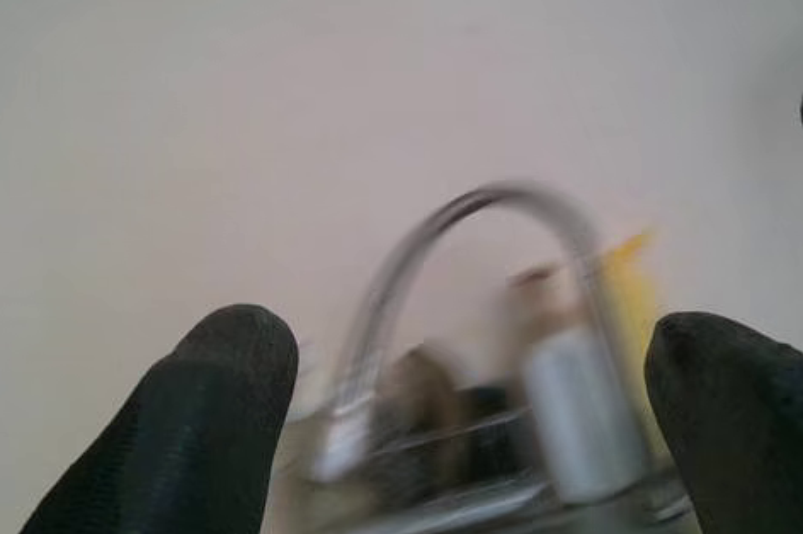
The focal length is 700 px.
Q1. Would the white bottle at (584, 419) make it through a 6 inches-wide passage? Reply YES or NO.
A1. YES

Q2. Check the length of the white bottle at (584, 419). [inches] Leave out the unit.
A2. 6.9

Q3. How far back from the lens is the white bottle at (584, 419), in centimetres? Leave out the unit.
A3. 51.2

